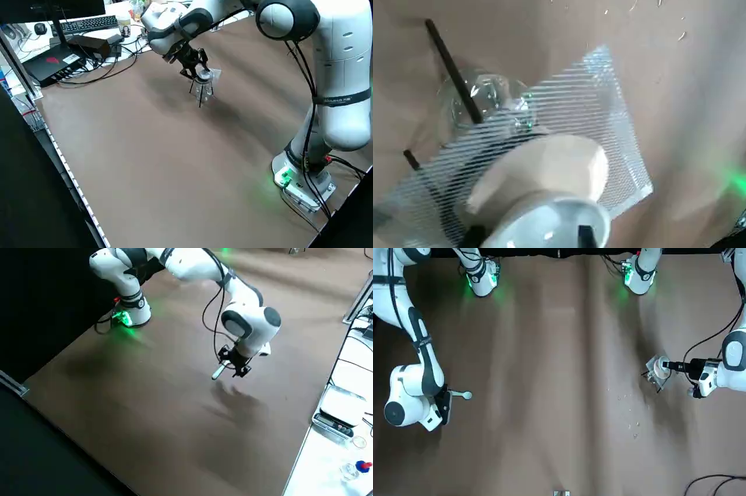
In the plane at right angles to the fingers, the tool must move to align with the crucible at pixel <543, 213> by 7 mm to the right and 16 mm up.
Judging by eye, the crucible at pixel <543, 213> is 147 mm from the camera.
